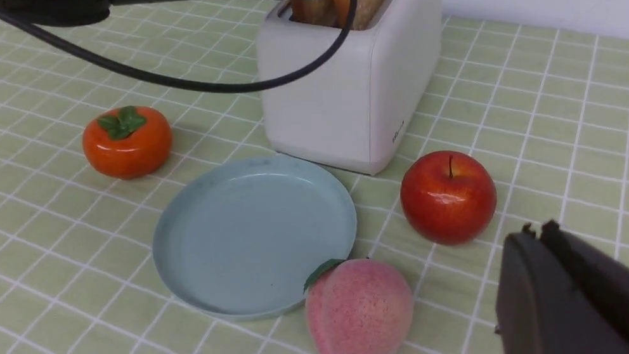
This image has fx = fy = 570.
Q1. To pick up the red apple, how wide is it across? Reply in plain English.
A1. The red apple: about 7.9 cm.

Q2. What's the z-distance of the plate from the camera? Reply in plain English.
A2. Approximately 54.9 cm.

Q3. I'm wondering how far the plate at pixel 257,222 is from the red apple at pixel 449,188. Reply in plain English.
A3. 18.6 cm or so.

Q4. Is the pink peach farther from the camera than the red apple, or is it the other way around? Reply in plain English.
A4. The red apple is more distant.

